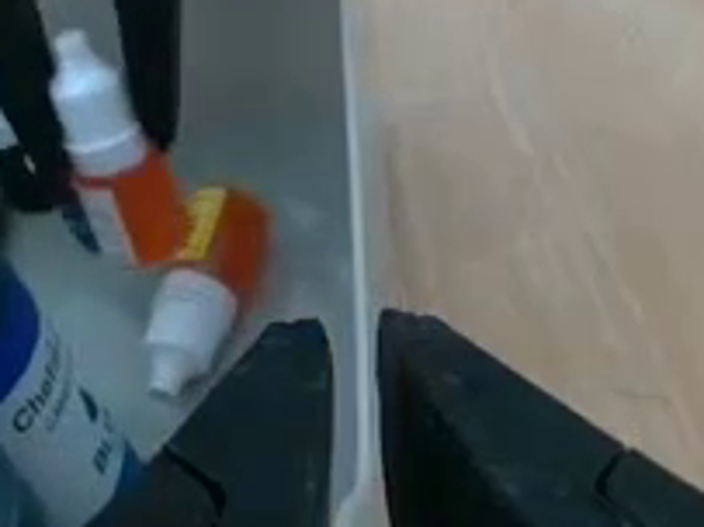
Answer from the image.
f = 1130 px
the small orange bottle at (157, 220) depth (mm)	213
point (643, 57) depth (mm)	278
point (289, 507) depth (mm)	69
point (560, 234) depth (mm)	251
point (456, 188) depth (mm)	266
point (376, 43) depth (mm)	305
